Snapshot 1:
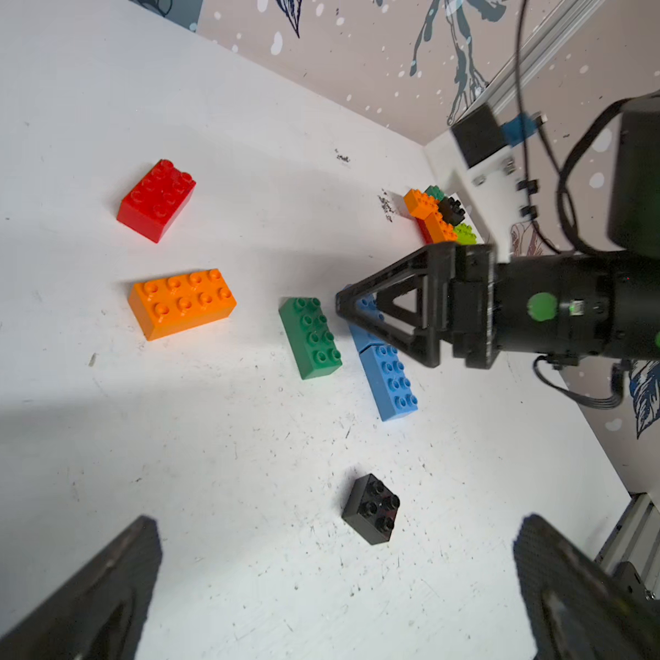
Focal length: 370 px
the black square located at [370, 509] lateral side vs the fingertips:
right
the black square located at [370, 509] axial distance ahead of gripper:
114 mm
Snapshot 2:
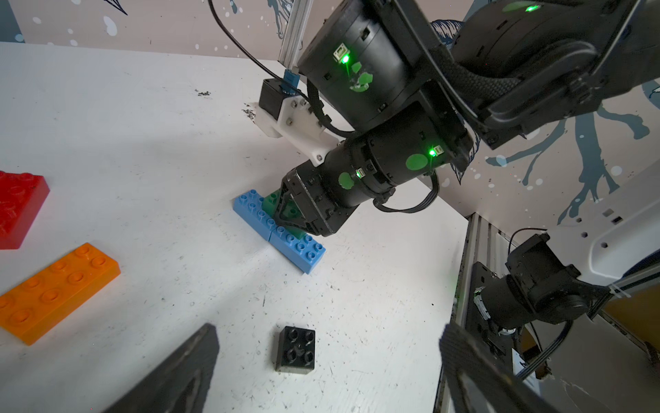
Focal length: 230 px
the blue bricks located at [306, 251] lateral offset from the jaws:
27 mm left
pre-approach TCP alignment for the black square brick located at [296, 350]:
29 mm left, 120 mm down
